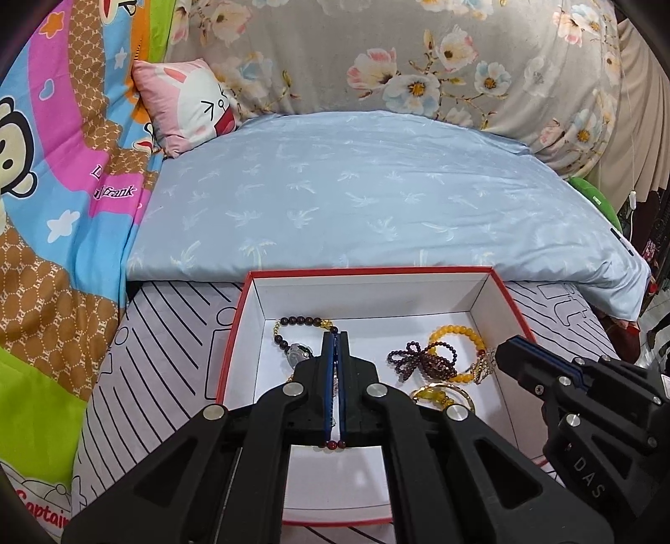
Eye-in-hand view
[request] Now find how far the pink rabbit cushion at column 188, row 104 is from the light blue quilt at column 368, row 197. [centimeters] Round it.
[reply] 62 centimeters
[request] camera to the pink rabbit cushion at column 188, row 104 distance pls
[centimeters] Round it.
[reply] 54 centimeters
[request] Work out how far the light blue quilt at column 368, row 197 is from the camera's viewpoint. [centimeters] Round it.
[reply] 37 centimeters
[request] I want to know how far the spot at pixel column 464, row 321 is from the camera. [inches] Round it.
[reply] 10 inches
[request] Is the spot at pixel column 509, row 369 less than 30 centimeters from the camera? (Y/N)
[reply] Y
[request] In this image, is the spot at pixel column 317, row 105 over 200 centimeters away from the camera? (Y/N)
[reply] N
